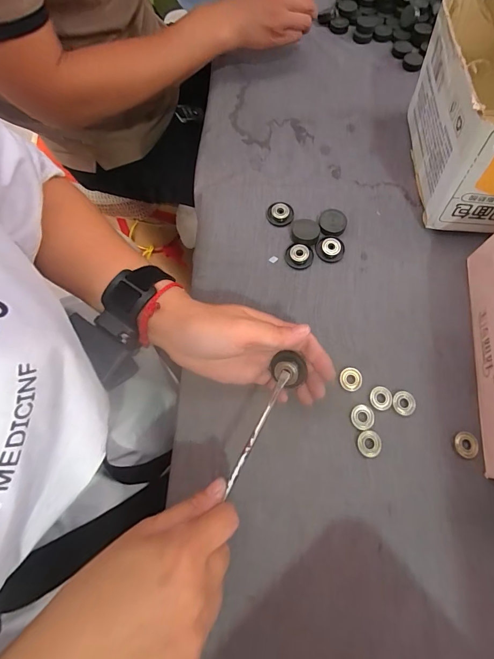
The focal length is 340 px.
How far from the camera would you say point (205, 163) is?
1.430ft

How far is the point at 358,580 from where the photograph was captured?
312 millimetres

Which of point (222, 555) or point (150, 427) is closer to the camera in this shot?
point (222, 555)

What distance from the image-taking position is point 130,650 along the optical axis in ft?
0.748

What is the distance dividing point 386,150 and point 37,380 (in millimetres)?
447

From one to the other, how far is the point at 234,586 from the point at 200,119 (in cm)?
65.1

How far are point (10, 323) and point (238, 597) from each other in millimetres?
260

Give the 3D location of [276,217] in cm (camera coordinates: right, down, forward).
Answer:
(3.8, -13.7, 38.6)

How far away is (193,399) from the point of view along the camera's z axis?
0.344m

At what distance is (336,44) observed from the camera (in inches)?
18.90

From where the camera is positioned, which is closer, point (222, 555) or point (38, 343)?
point (38, 343)

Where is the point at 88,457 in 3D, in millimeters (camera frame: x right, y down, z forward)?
(-103, 80, 282)

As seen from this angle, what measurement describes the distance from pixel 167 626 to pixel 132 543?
0.044m

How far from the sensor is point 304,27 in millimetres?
409

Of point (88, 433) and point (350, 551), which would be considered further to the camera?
point (350, 551)

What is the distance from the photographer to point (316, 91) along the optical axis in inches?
17.85

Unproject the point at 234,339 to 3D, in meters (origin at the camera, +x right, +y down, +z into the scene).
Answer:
(-0.006, 0.002, 0.266)

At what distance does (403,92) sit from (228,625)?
0.636 meters

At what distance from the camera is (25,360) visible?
0.729 ft

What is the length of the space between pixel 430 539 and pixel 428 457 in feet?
0.196

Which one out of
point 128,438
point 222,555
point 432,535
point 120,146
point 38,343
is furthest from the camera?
point 120,146

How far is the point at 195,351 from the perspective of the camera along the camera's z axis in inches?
11.37

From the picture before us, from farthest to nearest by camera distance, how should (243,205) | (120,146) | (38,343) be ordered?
(120,146) > (243,205) > (38,343)
